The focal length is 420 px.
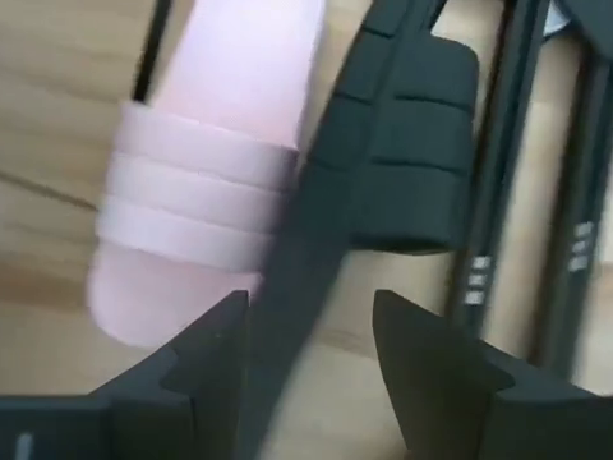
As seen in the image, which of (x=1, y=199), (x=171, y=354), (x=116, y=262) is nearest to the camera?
(x=171, y=354)

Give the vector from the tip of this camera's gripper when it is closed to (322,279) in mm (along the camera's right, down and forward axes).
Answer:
(3, 0, 51)

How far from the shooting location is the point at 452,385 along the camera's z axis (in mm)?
70

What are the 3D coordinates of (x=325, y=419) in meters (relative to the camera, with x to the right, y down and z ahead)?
(0.011, 0.113, 0.245)

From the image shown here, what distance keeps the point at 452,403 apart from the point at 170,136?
0.18 metres

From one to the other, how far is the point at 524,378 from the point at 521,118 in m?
0.23

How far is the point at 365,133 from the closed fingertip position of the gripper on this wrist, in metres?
0.08

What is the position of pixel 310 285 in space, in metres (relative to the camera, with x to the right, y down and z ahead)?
(0.001, 0.022, 0.161)

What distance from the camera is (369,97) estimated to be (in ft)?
0.52

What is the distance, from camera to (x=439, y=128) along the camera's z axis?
0.524 feet

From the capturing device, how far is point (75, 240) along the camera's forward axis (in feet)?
0.82

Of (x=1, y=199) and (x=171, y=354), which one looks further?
(x=1, y=199)

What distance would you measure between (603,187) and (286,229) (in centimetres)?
20.1

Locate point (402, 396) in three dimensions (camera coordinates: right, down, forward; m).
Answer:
(0.020, 0.036, 0.089)

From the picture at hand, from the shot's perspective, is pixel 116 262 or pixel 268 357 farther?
pixel 116 262

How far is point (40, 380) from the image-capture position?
0.24 metres

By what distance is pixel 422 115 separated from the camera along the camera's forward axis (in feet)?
0.52

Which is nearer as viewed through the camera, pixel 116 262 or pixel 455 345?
pixel 455 345

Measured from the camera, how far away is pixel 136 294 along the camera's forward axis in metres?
0.22

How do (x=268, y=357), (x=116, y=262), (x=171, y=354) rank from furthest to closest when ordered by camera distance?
(x=116, y=262) → (x=268, y=357) → (x=171, y=354)

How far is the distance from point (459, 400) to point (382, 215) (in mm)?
93

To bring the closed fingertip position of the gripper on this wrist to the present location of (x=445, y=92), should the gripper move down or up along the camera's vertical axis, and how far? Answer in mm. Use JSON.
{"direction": "up", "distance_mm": 72}

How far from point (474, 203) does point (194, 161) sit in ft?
0.53

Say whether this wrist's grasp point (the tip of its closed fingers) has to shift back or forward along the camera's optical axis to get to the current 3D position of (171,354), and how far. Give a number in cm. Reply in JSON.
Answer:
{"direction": "back", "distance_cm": 4.2}

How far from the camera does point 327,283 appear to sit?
16.1cm

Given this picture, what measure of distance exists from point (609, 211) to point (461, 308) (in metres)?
0.11

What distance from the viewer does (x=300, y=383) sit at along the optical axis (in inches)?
9.78
